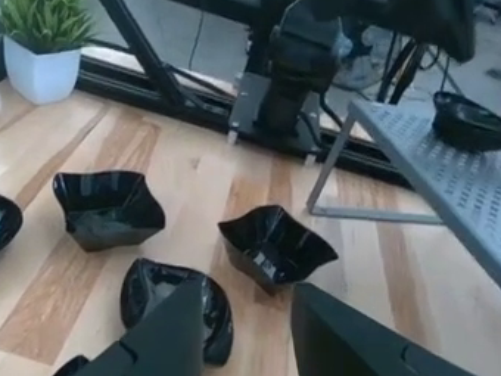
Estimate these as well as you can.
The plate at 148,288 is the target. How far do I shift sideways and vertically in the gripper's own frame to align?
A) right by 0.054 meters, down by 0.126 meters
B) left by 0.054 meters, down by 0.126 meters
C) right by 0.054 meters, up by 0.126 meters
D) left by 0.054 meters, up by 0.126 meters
B) left by 0.054 meters, down by 0.126 meters

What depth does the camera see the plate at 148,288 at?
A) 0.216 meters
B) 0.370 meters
B) 0.370 meters

